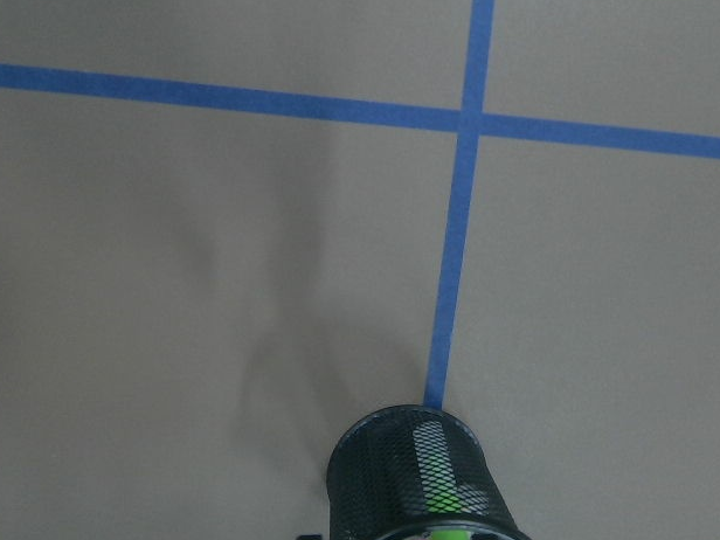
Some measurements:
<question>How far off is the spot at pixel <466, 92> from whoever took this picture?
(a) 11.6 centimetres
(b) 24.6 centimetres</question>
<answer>b</answer>
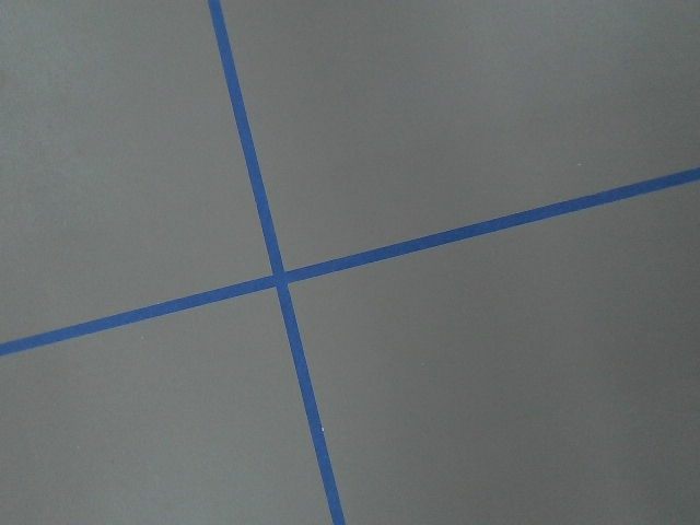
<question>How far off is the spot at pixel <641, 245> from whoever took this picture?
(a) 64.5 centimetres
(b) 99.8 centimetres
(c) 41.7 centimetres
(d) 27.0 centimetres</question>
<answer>c</answer>
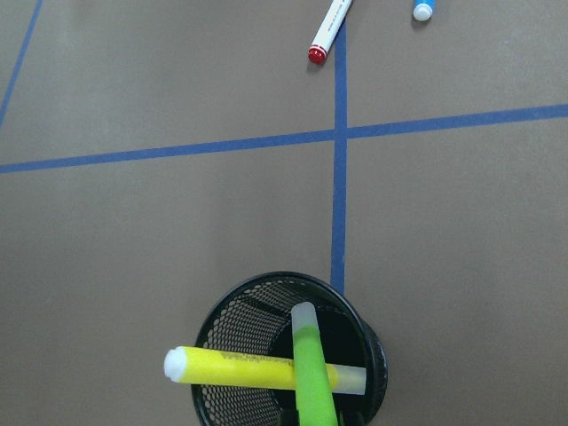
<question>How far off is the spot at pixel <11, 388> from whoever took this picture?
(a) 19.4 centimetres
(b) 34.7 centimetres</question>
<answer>b</answer>
